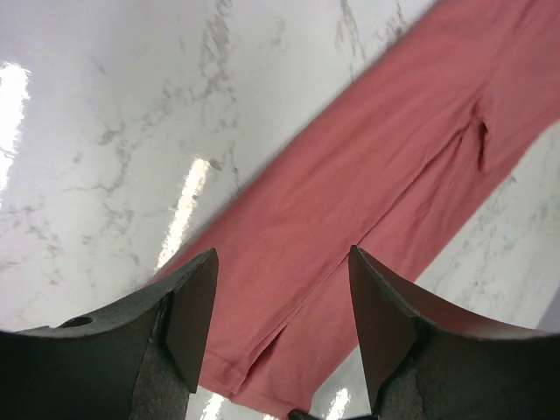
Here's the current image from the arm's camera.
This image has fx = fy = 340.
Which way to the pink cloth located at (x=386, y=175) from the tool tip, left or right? My answer: right.
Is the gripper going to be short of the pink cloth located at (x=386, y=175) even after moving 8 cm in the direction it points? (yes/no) yes
